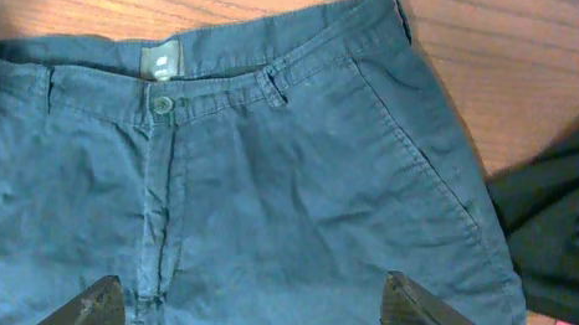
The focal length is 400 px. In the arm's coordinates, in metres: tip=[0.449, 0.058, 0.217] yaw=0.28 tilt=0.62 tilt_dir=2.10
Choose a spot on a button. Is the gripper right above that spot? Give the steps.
Button: pixel (160, 103)
Going straight down, the gripper lands at: (300, 252)
Gap right in the picture ≈ -0.119 m
Gap up in the picture ≈ 0.126 m
Picture right, in the arm's axes = (cos(yaw), sin(yaw)) = (cos(0.28), sin(0.28)) = (0.961, 0.276)
Picture up, in the arm's axes = (-sin(yaw), cos(yaw)) = (-0.276, 0.961)
Move = gap right × picture right + gap up × picture up = -0.119 × (0.961, 0.276) + 0.126 × (-0.276, 0.961) = (-0.149, 0.088) m
Goal = tip + move = (0.449, 0.058) + (-0.149, 0.088) = (0.300, 0.146) m
Distance to move = √((-0.149)² + 0.088²) = 0.173 m
Lined up (within 0.02 m)? 0.173 ≥ 0.02, so no
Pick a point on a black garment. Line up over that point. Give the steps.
Black garment: pixel (572, 200)
Going straight down, the gripper lands at: (300, 252)
Gap right in the picture ≈ 0.184 m
Gap up in the picture ≈ 0.038 m
Picture right, in the arm's axes = (cos(yaw), sin(yaw)) = (cos(0.28), sin(0.28)) = (0.961, 0.276)
Picture up, in the arm's axes = (-sin(yaw), cos(yaw)) = (-0.276, 0.961)
Move = gap right × picture right + gap up × picture up = 0.184 × (0.961, 0.276) + 0.038 × (-0.276, 0.961) = (0.166, 0.087) m
Goal = tip + move = (0.449, 0.058) + (0.166, 0.087) = (0.615, 0.145) m
Distance to move = √(0.166² + 0.087²) = 0.187 m
Lined up before the move (within 0.02 m)? 0.187 ≥ 0.02, so no
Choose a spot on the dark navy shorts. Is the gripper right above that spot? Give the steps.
Dark navy shorts: pixel (232, 165)
Going straight down, the gripper lands at: (300, 252)
Gap right in the picture ≈ -0.054 m
Gap up in the picture ≈ 0.070 m
Picture right, in the arm's axes = (cos(yaw), sin(yaw)) = (cos(0.28), sin(0.28)) = (0.961, 0.276)
Picture up, in the arm's axes = (-sin(yaw), cos(yaw)) = (-0.276, 0.961)
Move = gap right × picture right + gap up × picture up = -0.054 × (0.961, 0.276) + 0.070 × (-0.276, 0.961) = (-0.071, 0.052) m
Goal = tip + move = (0.449, 0.058) + (-0.071, 0.052) = (0.378, 0.110) m
Distance to move = √((-0.071)² + 0.052²) = 0.088 m
Lined up (within 0.02 m)? 0.088 ≥ 0.02, so no
